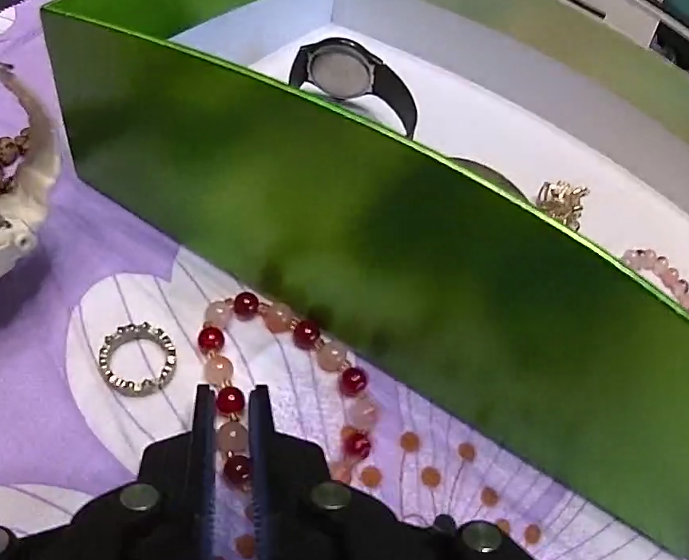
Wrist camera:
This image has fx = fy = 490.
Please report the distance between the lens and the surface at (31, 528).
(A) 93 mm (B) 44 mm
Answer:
(A) 93 mm
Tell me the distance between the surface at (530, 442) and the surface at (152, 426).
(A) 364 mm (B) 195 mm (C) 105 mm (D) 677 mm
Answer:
(C) 105 mm
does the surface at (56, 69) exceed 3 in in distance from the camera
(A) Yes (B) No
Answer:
(A) Yes
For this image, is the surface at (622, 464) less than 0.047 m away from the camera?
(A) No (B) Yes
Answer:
(A) No
